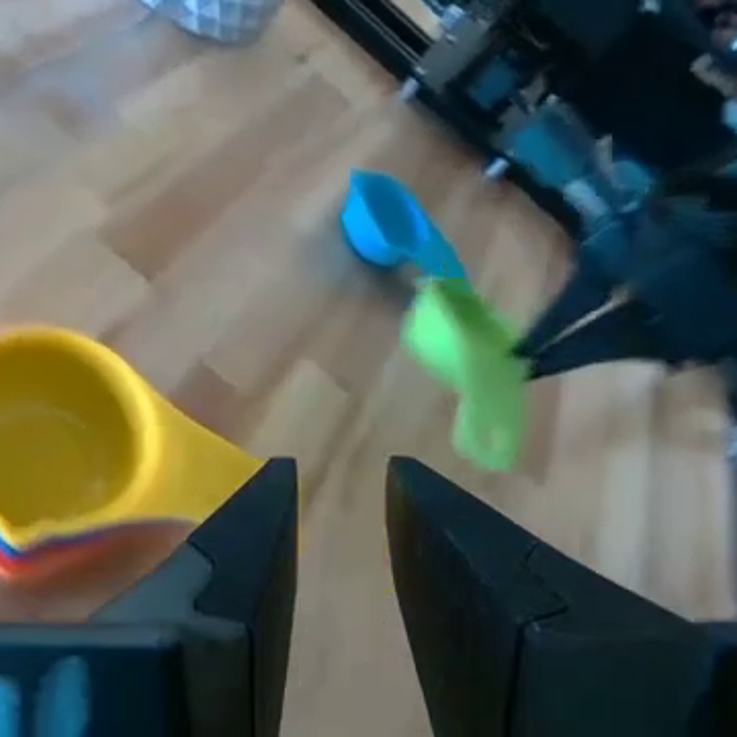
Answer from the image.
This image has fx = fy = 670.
Tell me the along-axis distance from the gripper's tips to the green cup located at [467, 369]. Answer: About 18.9 centimetres.
Left or right of the claw is the green cup located at [467, 369]? Answer: Pretty sure it's right.
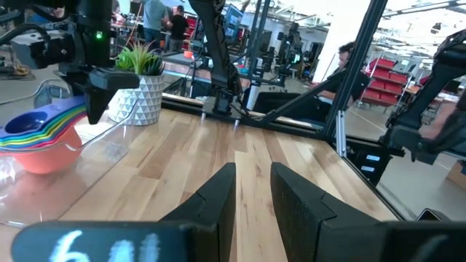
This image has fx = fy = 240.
Tell me the along-axis distance from the gripper's tips to the measuring cups located at [40, 131]. Answer: About 19.2 centimetres.
Left or right of the claw is the measuring cups located at [40, 131]? Answer: Pretty sure it's left.
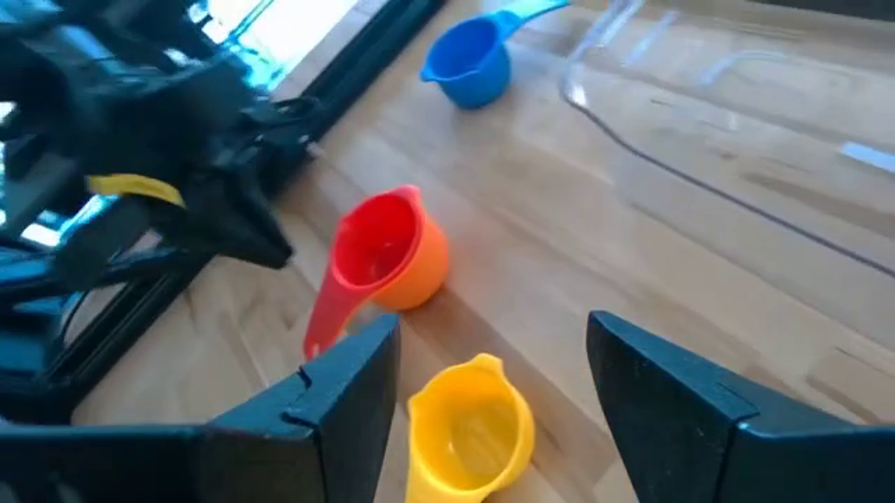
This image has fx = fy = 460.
Tell me the along-axis distance from the gripper's tips to the glossy yellow cup located at [469, 422]. Answer: About 14.2 centimetres.
Left or right of the claw is the orange cup located at [421, 273]? Answer: Pretty sure it's left.
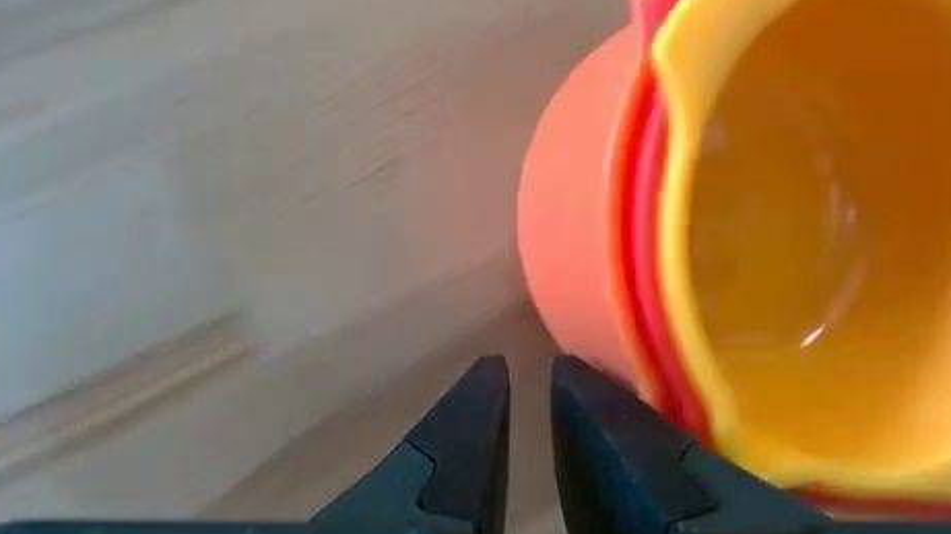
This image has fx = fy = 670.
Tell me the along-axis distance from the gripper's tips to the yellow measuring cup located at [853, 205]. Answer: About 1.8 centimetres.
Left or right of the claw is the yellow measuring cup located at [853, 205]? Answer: Pretty sure it's right.
